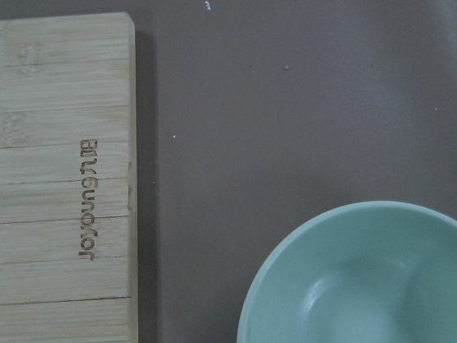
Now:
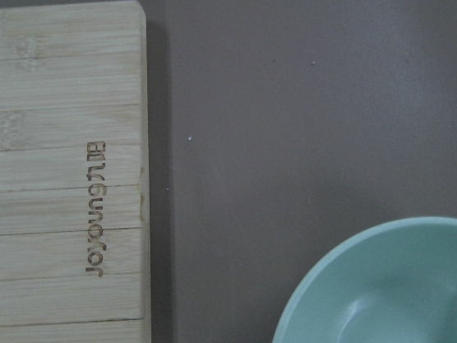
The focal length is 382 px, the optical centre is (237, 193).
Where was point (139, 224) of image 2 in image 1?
[127, 212]
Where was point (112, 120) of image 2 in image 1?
[103, 120]
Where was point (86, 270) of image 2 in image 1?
[79, 254]
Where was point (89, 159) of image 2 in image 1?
[82, 155]
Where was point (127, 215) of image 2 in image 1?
[117, 204]
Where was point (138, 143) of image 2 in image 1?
[126, 140]
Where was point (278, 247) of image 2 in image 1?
[253, 235]
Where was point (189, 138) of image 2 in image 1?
[173, 136]
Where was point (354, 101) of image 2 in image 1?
[324, 103]
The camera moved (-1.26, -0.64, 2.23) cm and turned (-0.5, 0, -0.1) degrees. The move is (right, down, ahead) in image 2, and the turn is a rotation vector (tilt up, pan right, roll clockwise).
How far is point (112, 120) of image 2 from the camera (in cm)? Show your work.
Same point in image 1: (103, 120)
Lens distortion: small
With the camera's turn undone = (103, 120) rotated by (0.5, 0, 0.1) degrees = (103, 116)
Parallax in x = 103 - 112 = -9 px, too small to triangulate
Depth ≈ 20.4 cm
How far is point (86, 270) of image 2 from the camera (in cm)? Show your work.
Same point in image 1: (79, 254)
Lens distortion: small
With the camera's turn undone = (79, 254) rotated by (0.5, 0, 0.1) degrees = (79, 250)
Parallax in y = 250 - 270 = -20 px
Pixels from centre = 250 - 193 = 57 px
Depth = (focal length × move down - pixels from centre × move ahead) / parallax = (382 × (-0.64) - 57 × 2.23) / (-20) = (-244.48 - 127.11) / (-20) = -371.59 / (-20) = 18.6 cm
